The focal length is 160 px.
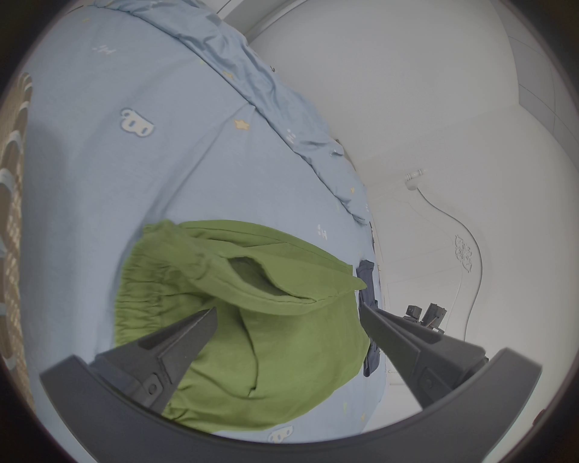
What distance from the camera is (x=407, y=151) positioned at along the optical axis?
3.807 ft

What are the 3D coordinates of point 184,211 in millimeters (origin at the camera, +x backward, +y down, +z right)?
(-145, -21, -111)

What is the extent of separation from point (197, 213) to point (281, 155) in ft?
0.883

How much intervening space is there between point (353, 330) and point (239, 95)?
64.2 centimetres

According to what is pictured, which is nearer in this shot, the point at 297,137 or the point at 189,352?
the point at 189,352

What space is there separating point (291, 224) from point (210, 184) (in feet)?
0.537

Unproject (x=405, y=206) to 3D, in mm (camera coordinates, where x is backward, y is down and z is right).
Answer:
(-967, -184, 839)

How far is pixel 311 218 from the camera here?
37.0cm

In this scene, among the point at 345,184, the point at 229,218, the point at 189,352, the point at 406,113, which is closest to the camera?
the point at 189,352

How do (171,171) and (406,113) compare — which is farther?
(406,113)

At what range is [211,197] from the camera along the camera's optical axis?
0.177 m

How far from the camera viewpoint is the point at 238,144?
0.800 ft

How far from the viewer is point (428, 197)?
0.866m

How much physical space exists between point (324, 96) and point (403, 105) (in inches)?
28.16

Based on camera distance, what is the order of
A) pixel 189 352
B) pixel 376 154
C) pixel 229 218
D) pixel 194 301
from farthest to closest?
1. pixel 376 154
2. pixel 229 218
3. pixel 194 301
4. pixel 189 352

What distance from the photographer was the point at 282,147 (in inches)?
14.66

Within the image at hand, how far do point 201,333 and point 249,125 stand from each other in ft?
1.159

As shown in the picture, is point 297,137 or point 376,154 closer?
point 297,137

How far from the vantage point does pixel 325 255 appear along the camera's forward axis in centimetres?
34.5

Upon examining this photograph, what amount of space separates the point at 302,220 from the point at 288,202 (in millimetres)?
50

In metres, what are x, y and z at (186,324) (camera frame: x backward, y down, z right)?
(-0.062, 0.046, -0.051)

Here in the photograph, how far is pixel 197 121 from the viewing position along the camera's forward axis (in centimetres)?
18.3

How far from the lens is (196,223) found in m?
0.143
